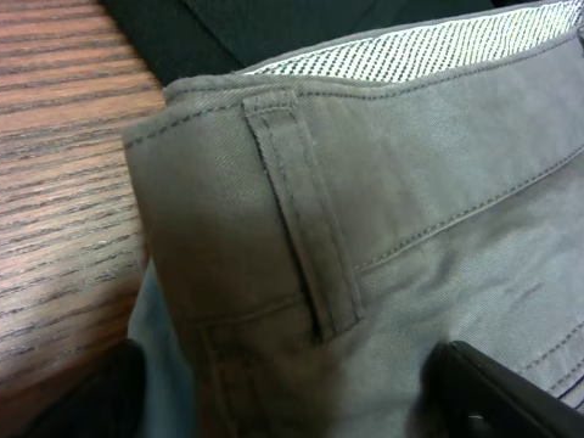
Seen from the camera, point (106, 282) lies further off than point (230, 270) by about 3 cm.
The camera sees point (355, 224) at a depth of 8 cm.
The distance between the lens and point (442, 39) is 11 cm.
A string stretched from point (55, 386) to point (567, 183) would measure 15 cm.
Taking depth into account, point (230, 270) and point (106, 282) are 5 cm apart.
